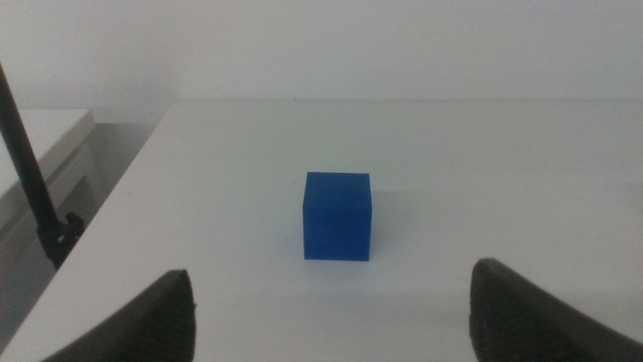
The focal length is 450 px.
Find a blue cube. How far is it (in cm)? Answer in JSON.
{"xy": [339, 215], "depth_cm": 32.8}
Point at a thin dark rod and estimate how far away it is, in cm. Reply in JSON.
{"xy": [30, 171], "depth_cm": 43.3}
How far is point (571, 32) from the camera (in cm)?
57.8
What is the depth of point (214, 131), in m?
0.55
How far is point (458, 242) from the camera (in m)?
0.37
